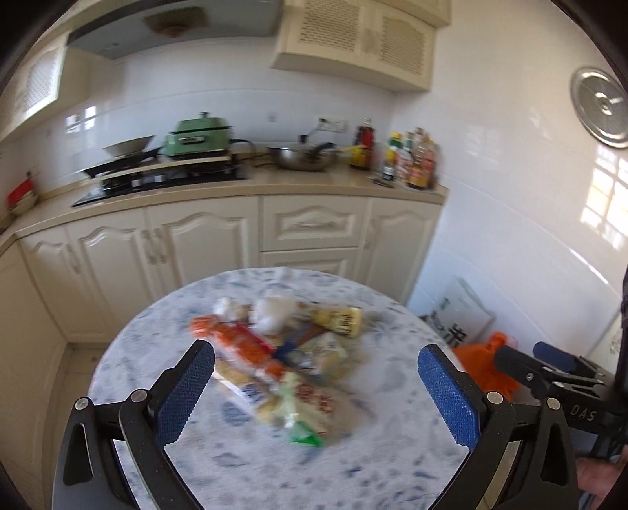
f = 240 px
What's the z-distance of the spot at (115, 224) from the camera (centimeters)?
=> 66.5
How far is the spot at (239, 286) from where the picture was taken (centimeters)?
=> 45.7
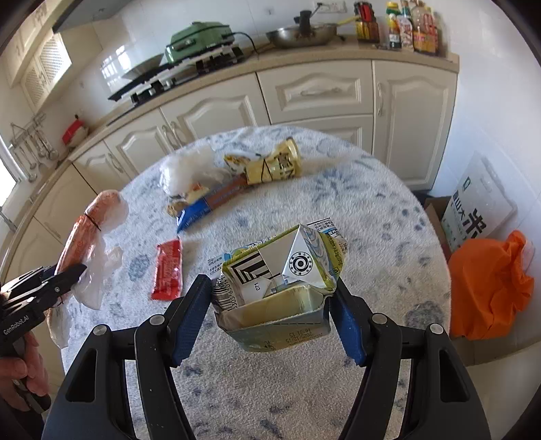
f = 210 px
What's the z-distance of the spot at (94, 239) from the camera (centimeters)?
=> 14.4
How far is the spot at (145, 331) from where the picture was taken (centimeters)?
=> 6.3
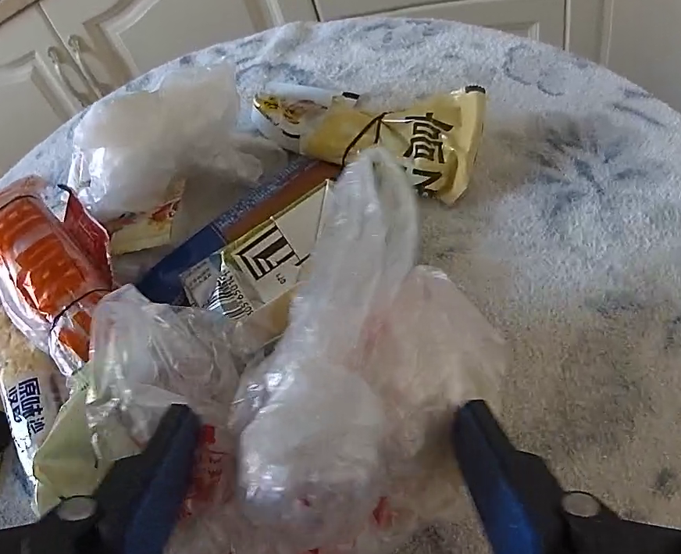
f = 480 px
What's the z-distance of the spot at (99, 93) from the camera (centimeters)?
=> 70.8
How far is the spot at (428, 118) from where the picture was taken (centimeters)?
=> 18.1
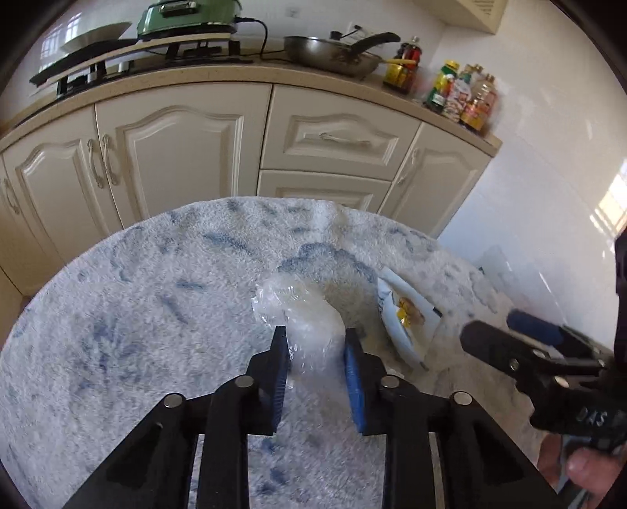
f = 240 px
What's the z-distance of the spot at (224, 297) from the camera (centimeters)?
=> 11.5
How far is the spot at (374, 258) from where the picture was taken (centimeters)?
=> 15.6
